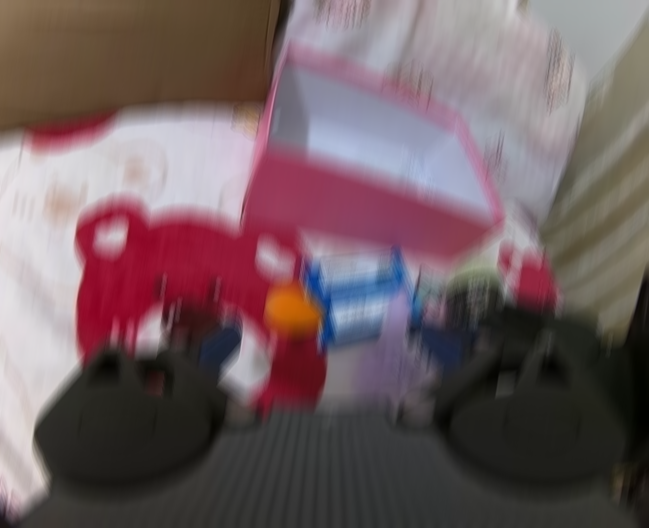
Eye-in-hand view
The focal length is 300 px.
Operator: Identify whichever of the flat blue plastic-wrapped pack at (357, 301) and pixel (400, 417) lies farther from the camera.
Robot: the flat blue plastic-wrapped pack at (357, 301)
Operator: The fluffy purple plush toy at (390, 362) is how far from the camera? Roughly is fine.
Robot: 27 cm
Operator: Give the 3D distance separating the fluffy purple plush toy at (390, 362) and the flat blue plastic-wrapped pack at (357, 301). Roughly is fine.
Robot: 7 cm
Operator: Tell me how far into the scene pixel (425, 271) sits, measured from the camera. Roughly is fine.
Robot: 39 cm
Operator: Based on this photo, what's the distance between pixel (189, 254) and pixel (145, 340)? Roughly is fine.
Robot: 9 cm
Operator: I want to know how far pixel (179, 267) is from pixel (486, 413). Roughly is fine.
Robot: 27 cm
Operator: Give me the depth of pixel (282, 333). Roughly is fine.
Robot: 27 cm
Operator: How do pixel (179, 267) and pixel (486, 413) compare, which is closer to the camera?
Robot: pixel (486, 413)
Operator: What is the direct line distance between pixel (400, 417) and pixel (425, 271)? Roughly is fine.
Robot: 35 cm
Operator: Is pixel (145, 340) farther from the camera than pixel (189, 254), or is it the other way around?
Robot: pixel (189, 254)
